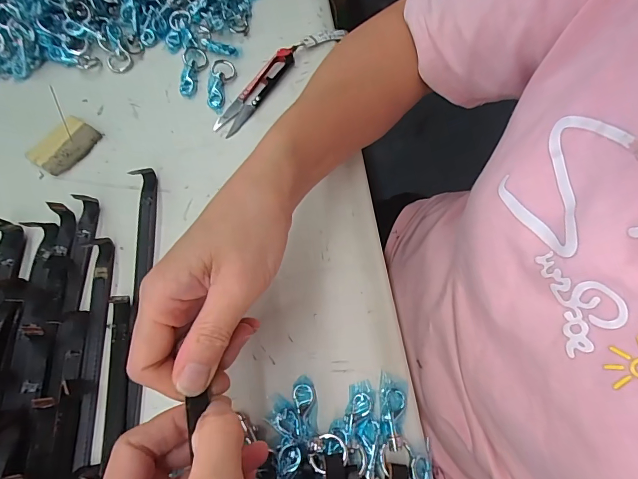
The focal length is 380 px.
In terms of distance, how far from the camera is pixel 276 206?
8.11 inches

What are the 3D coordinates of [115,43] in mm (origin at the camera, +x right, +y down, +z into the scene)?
(-201, -193, 373)

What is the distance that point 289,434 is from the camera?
0.776 ft

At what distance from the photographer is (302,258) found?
0.289 meters

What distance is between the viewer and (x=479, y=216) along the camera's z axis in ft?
0.852

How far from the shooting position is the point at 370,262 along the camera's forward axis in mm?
290

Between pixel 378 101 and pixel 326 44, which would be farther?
pixel 326 44

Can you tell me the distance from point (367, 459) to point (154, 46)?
1.344 feet

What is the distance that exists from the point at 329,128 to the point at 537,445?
23.9 centimetres

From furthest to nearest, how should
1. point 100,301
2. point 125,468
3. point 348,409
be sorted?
point 100,301
point 348,409
point 125,468

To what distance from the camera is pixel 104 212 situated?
31.3 centimetres

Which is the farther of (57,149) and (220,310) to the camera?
(57,149)

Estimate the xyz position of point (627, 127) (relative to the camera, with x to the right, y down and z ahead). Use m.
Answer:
(0.148, -0.054, 0.181)

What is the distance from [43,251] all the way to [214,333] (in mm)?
198

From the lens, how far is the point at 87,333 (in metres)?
0.272

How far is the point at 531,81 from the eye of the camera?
0.820 ft

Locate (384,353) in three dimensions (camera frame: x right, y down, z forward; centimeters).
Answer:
(4.5, 7.9, 26.3)

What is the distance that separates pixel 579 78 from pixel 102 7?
427 mm

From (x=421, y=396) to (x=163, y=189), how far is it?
0.287 meters

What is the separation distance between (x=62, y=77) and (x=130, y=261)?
216 millimetres

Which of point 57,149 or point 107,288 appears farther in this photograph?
point 57,149

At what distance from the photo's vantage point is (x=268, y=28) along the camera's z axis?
0.382 meters

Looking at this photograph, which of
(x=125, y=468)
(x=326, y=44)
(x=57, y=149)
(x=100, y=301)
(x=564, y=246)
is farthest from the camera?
(x=326, y=44)
